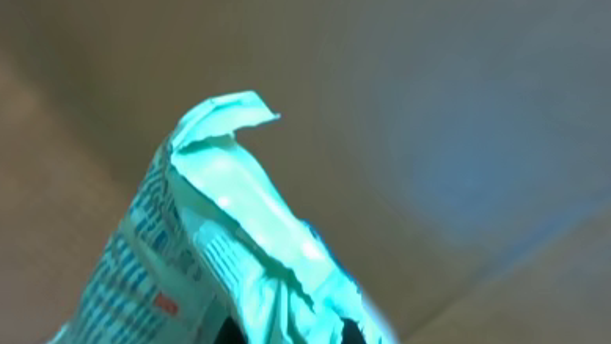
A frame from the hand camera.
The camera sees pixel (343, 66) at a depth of 22.4 centimeters.
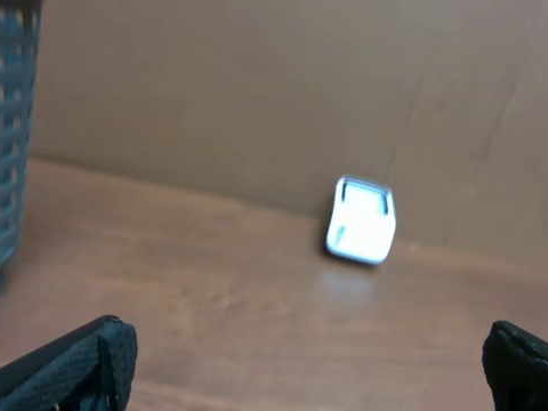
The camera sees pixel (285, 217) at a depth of 62.0 centimeters.
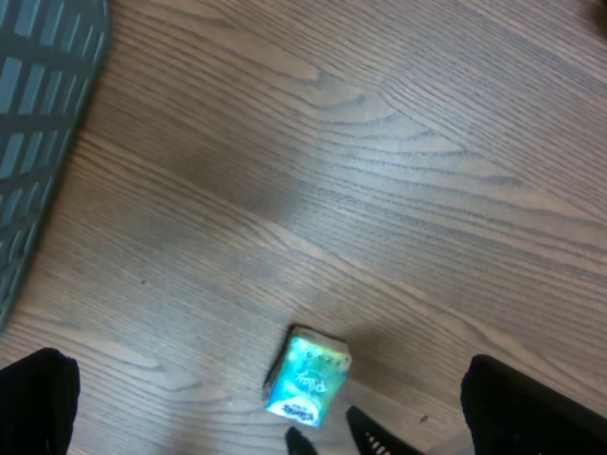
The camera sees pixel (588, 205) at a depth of 35.7 centimeters.
